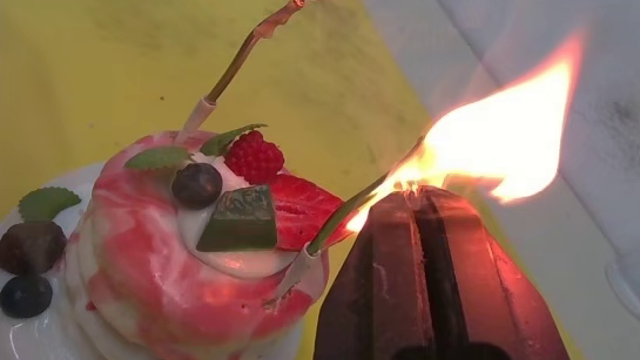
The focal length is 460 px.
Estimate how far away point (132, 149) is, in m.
0.16
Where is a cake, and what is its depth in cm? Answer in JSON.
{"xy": [181, 316], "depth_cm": 13.2}
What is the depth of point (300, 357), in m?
0.21
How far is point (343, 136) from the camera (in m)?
0.34
